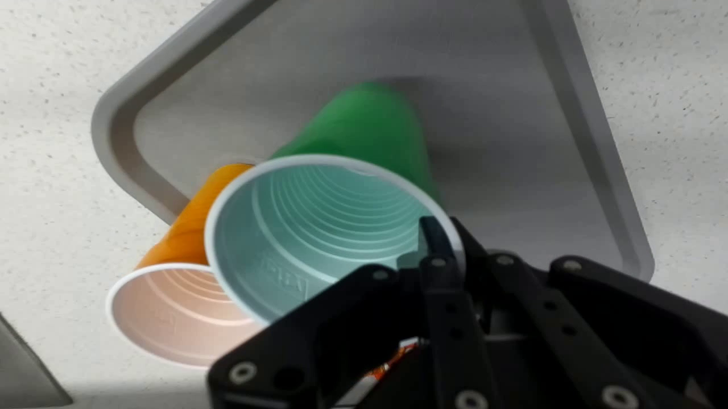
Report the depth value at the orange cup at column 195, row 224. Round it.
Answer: 23 centimeters
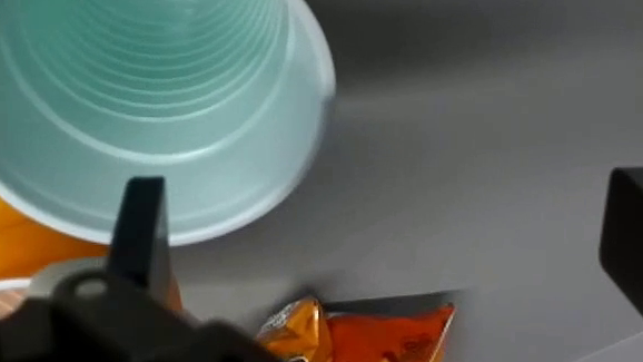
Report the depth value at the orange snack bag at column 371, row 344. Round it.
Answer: 40 centimeters
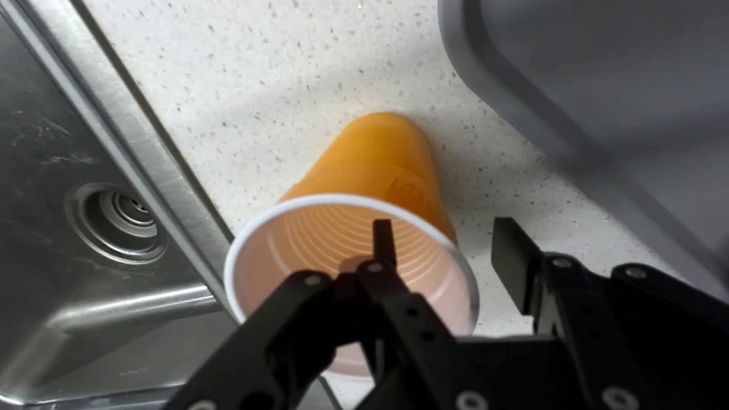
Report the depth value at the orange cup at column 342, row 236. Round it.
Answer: 21 centimeters
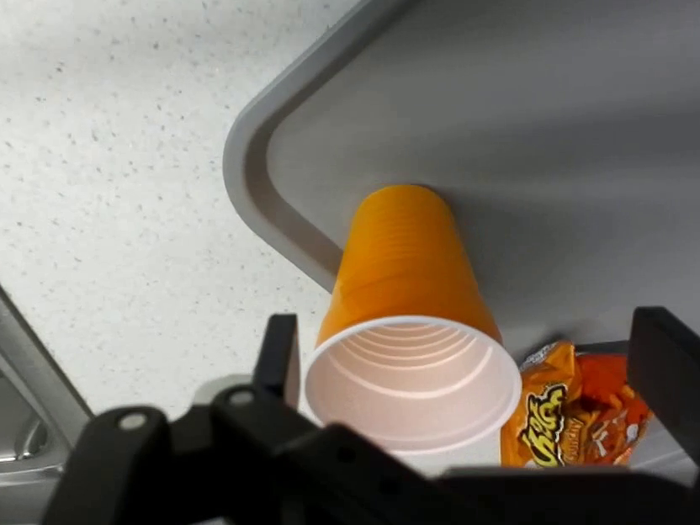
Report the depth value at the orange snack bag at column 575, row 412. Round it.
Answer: 37 centimeters
